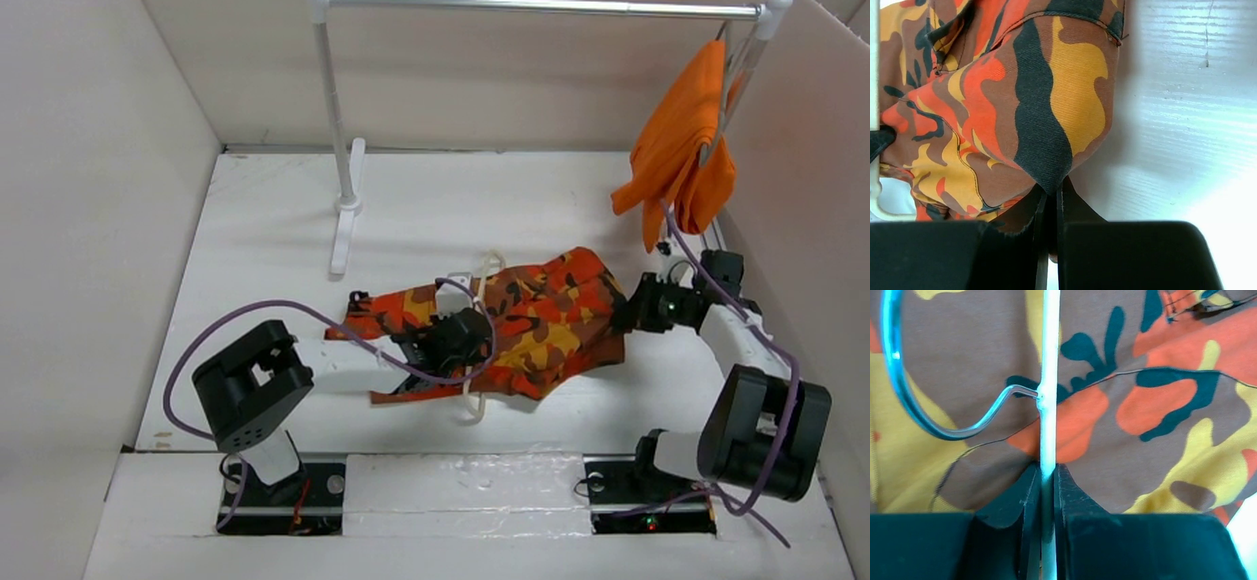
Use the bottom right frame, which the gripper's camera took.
How much distance separates the camera from the spot at (924,378)?
(A) 30.3 cm
(B) 47.3 cm
(C) 12.5 cm
(D) 19.5 cm
C
camera to the spot at (1035,547) distance pls
(A) 4.1 cm
(B) 0.8 cm
(C) 1.8 cm
(D) 8.9 cm
D
Which is the more distant of the spot at (1051,578) and the spot at (1027,362)?
(A) the spot at (1051,578)
(B) the spot at (1027,362)
B
Can you tell me which is farther away, the spot at (922,347) or the spot at (1213,304)?
(A) the spot at (922,347)
(B) the spot at (1213,304)
B
How far is the spot at (1123,337) from me, looking through this camera?
(A) 1.7 cm
(B) 7.6 cm
(C) 3.6 cm
(D) 15.9 cm
D
Roughly how far is the spot at (1027,362) from the spot at (1051,578) in the actual scene?
(A) 10.4 cm
(B) 6.3 cm
A
